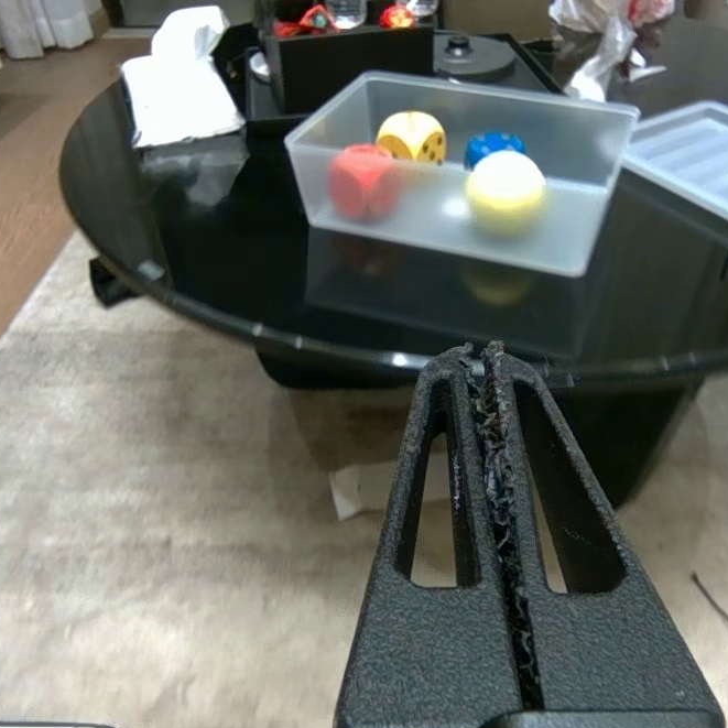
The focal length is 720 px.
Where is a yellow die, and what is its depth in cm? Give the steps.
Position in the image: (411, 134)
Endpoints: (378, 129), (447, 141)
Size in pixels = √((447 - 378)² + (141 - 129)²) = 70 px
Physical size ≈ 6.1 cm
Distance from the camera = focal length × physical size / size in pixels = 720 × 6.1 / 70 = 62.7 cm
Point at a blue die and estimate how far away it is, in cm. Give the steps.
Position in the image: (492, 145)
Endpoints: (465, 154), (519, 139)
Size in pixels = √((519 - 465)² + (154 - 139)²) = 56 px
Physical size ≈ 4.8 cm
Distance from the camera = focal length × physical size / size in pixels = 720 × 4.8 / 56 = 61.7 cm
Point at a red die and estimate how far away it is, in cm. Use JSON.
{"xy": [362, 181], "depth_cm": 55.0}
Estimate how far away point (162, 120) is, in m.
0.705
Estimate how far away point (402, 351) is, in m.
0.484
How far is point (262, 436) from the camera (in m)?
0.993
